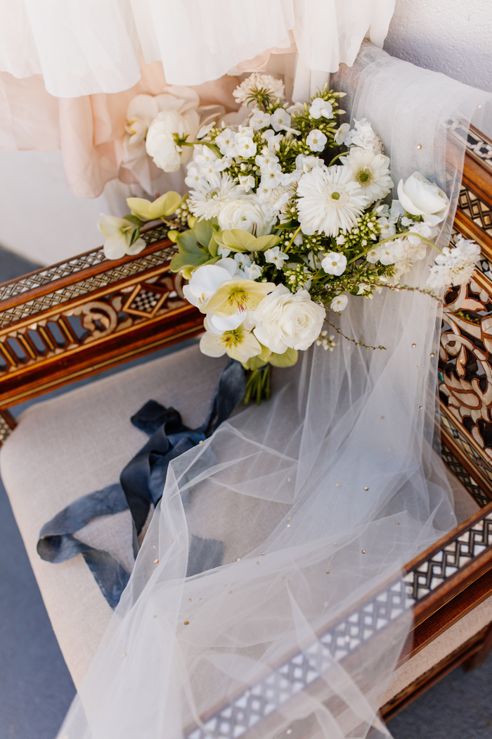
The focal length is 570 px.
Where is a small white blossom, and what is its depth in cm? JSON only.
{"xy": [455, 264], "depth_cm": 52.3}
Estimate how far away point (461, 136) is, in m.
0.533
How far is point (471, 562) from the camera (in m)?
0.534
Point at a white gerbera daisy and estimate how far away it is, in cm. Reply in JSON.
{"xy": [329, 200], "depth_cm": 56.1}
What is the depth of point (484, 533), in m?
0.544
